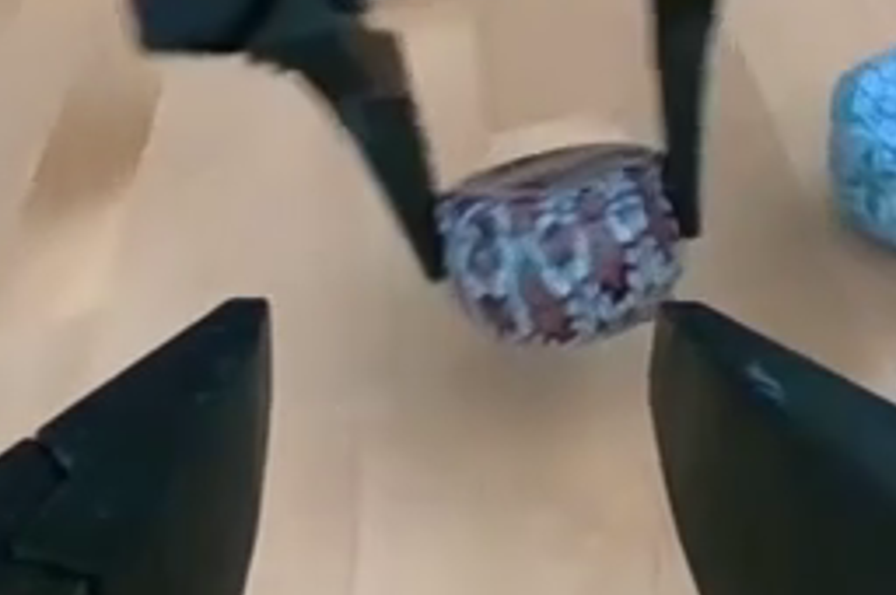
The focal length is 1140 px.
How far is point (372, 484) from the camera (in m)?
0.318
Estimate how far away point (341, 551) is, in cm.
30.5
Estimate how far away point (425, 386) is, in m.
0.340
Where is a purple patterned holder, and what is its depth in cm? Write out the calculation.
Pixel: (558, 229)
Endpoints: (449, 276), (673, 220)
Size in the image = √((673 − 449)² + (276 − 220)²) = 231 px
Actual size ≈ 5.9 cm
Distance = focal length × actual size ÷ size in the image = 1140 × 5.9 ÷ 231 = 29.1 cm
